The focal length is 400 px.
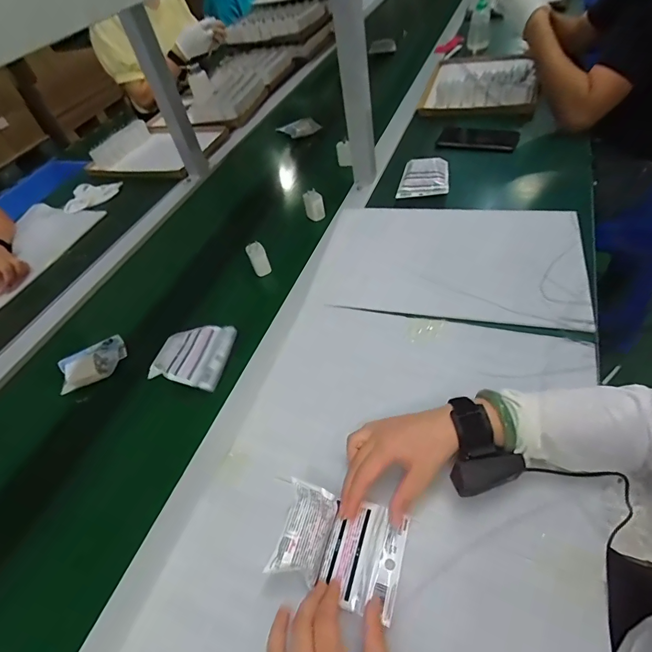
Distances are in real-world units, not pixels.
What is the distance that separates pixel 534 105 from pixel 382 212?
462 millimetres

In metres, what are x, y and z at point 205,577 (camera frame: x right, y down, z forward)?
(-0.121, 0.255, 0.401)

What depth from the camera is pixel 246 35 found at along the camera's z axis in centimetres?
145.7

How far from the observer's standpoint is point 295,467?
474 mm

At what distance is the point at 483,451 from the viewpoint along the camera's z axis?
0.405 metres

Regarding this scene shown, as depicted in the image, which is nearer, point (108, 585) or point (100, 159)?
point (108, 585)

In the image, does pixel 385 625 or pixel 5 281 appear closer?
pixel 385 625

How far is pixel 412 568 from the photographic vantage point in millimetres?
390

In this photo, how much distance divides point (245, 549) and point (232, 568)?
2.1 centimetres

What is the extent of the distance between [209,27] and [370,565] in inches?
63.85

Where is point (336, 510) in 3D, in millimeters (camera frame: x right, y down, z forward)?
(11, 194, 417)

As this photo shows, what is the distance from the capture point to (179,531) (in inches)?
16.61

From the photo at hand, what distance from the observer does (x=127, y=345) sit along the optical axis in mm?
668

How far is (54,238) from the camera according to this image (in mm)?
898

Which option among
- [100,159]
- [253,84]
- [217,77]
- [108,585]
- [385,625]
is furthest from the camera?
[217,77]

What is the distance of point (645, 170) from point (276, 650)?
1199 millimetres

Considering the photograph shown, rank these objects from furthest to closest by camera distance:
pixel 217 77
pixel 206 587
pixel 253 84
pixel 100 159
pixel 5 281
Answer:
pixel 217 77 → pixel 253 84 → pixel 100 159 → pixel 5 281 → pixel 206 587

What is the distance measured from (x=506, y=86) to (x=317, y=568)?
103.7 cm

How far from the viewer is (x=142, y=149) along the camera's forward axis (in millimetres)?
1077

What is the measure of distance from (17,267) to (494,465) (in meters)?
0.928

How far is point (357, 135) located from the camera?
0.766 m

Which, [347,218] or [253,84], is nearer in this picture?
[347,218]

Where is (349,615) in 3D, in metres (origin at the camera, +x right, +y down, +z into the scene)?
(0.022, 0.267, 0.366)
